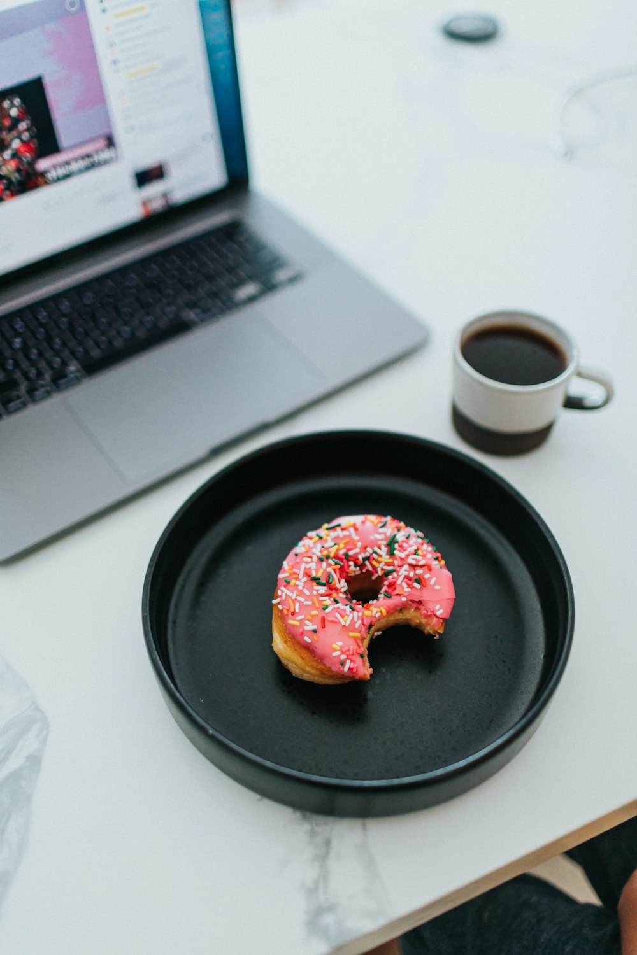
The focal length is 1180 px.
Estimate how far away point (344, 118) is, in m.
1.055
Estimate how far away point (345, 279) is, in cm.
87.3
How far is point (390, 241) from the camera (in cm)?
93.0
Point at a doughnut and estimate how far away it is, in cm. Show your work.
Pixel: (354, 594)
Edge pixels: (272, 647), (430, 544)
Size in pixels = sqrt((430 - 272)**2 + (647 - 544)**2) = 189 px
True size ~ 10.8 cm
Depth = focal length * true size / size in pixels = 1180 * 10.8 / 189 = 67.4 cm
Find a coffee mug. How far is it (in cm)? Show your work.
Pixel: (516, 380)
Edge pixels: (453, 412), (577, 349)
Size in pixels = sqrt((577 - 453)**2 + (412 - 349)**2) = 139 px
True size ~ 8.9 cm
Depth = focal length * true size / size in pixels = 1180 * 8.9 / 139 = 75.6 cm
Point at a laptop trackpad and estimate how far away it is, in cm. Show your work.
Pixel: (194, 395)
Edge pixels: (91, 433), (303, 356)
Size in pixels = sqrt((303 - 91)**2 + (433 - 356)**2) = 226 px
True size ~ 15.2 cm
Depth = focal length * true size / size in pixels = 1180 * 15.2 / 226 = 79.4 cm
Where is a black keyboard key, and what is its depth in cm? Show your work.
Pixel: (133, 349)
Edge pixels: (84, 370), (188, 325)
Size in pixels = sqrt((188 - 84)**2 + (370 - 325)**2) = 113 px
True size ~ 7.9 cm
Depth = focal length * true size / size in pixels = 1180 * 7.9 / 113 = 82.5 cm
